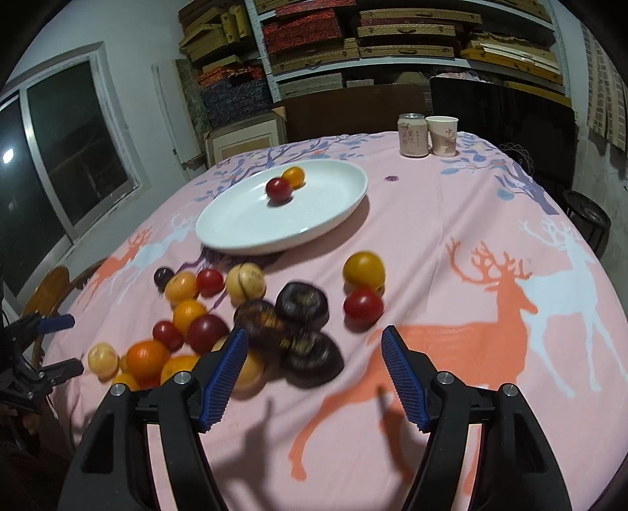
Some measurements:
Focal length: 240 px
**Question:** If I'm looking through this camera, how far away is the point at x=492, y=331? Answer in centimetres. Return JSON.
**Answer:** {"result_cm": 14.8}

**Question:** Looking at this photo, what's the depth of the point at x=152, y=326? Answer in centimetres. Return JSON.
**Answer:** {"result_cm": 23.1}

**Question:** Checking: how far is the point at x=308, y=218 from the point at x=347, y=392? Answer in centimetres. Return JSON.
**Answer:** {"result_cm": 22.4}

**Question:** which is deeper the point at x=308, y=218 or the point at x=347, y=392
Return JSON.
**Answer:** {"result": "point at x=308, y=218"}

